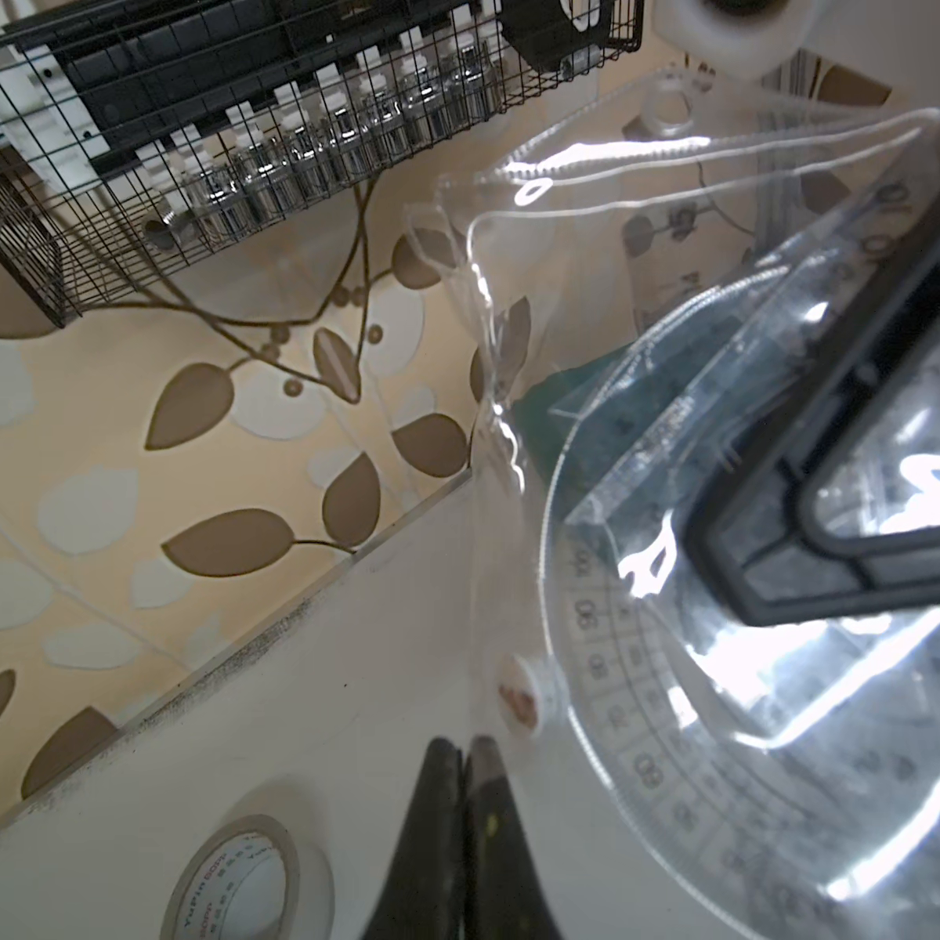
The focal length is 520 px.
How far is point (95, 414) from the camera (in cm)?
40.8
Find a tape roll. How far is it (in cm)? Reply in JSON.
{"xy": [254, 889], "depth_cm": 36.5}
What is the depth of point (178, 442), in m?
0.448
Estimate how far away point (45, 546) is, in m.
0.430
